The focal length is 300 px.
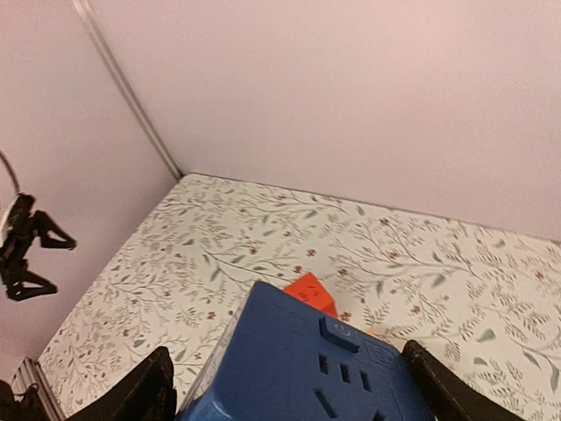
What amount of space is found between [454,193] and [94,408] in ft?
1.700

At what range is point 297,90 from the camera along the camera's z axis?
0.464 meters

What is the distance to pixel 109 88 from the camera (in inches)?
25.95

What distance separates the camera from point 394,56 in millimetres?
336

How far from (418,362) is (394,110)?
0.392 metres

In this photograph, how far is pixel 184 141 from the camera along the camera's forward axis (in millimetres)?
762

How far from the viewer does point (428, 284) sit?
16.38 inches

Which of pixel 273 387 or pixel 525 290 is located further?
pixel 525 290

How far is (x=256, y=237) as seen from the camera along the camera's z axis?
603mm

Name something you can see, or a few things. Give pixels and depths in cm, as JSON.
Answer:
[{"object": "blue cube plug", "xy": [307, 360], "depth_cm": 6.3}]

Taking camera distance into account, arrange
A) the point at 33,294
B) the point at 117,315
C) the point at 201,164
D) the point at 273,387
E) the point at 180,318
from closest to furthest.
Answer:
the point at 273,387 → the point at 33,294 → the point at 180,318 → the point at 117,315 → the point at 201,164

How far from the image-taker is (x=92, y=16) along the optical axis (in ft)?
1.759

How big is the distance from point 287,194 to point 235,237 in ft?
0.495

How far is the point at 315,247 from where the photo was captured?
0.539m

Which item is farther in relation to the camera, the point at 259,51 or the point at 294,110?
the point at 294,110

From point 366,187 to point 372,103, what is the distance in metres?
0.179

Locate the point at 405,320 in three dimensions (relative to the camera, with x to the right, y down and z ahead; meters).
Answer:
(0.180, 0.163, 0.391)

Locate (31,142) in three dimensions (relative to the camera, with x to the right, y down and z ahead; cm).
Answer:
(-58.9, -15.6, 51.9)
